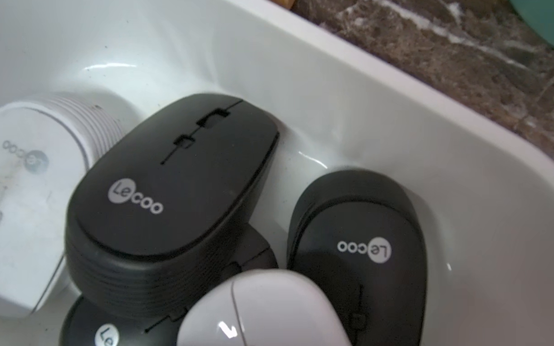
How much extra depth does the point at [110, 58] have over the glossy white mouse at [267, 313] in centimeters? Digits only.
6.9
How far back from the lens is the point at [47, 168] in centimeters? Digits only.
13.0
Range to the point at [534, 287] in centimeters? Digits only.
9.6
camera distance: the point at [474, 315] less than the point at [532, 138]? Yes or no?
yes
